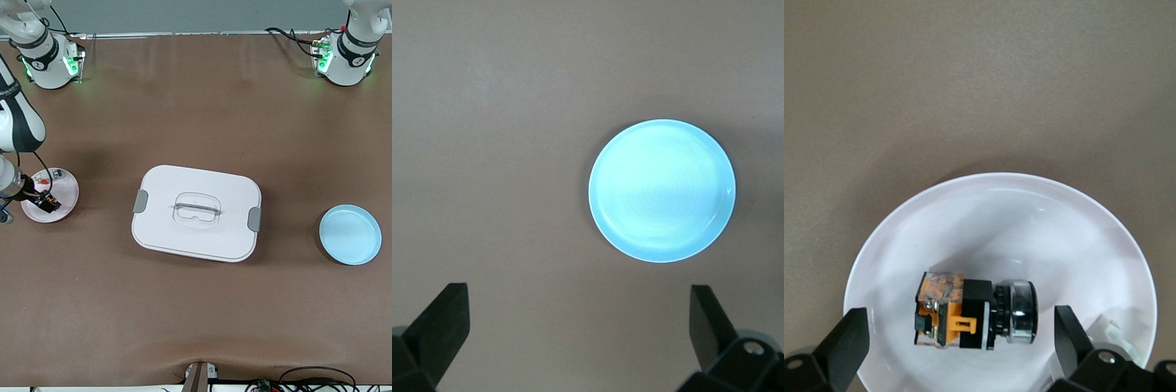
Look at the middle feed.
### left shift needed to align gripper with the light-blue plate at (663, 189)? (yes/no)
No

### how far ahead along the gripper direction is the light-blue plate at (663, 189)
Roughly is fine. Say it as you would aloud.
Thirty-three centimetres

